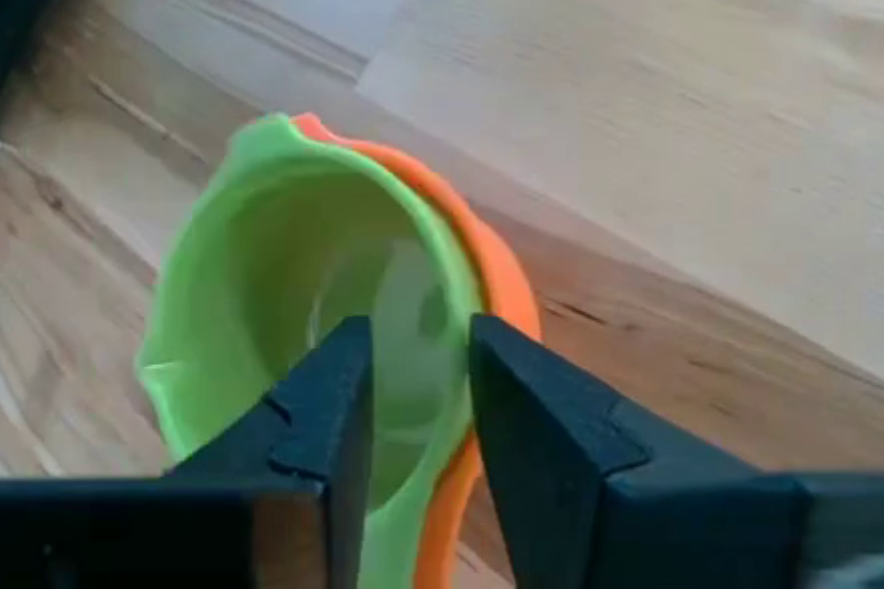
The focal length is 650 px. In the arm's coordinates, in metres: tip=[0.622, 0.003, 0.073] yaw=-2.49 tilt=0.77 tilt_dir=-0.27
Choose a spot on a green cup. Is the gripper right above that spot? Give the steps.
Green cup: pixel (295, 329)
Spot straight below the gripper: (543, 355)
Offset right in the picture ≈ -0.054 m
Offset up in the picture ≈ 0.006 m
Picture right, in the arm's axes = (cos(yaw), sin(yaw)) = (cos(-2.49), sin(-2.49)) = (-0.795, -0.606)
Picture up, in the arm's axes = (-sin(yaw), cos(yaw)) = (0.606, -0.795)
Move = offset right × picture right + offset up × picture up = -0.054 × (-0.795, -0.606) + 0.006 × (0.606, -0.795) = (0.047, 0.028) m
New position = tip + move = (0.622, 0.003) + (0.047, 0.028) = (0.669, 0.031) m
Distance to move = √(0.047² + 0.028²) = 0.055 m
Lined up (within 0.02 m)? 0.055 ≥ 0.02, so no
